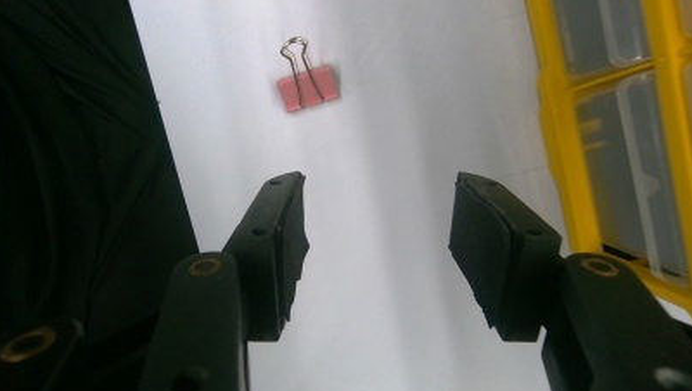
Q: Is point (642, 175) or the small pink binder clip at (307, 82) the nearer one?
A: point (642, 175)
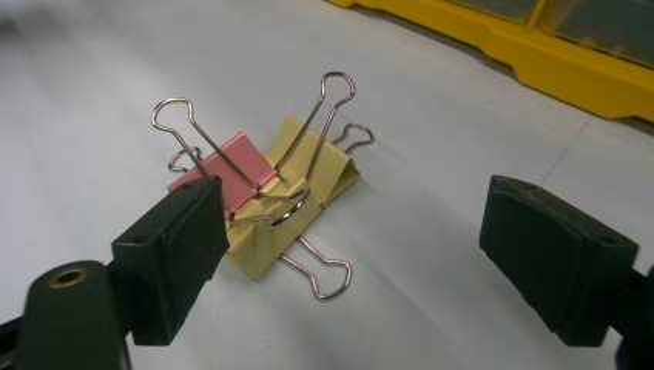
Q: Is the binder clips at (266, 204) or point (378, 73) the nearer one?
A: binder clips at (266, 204)
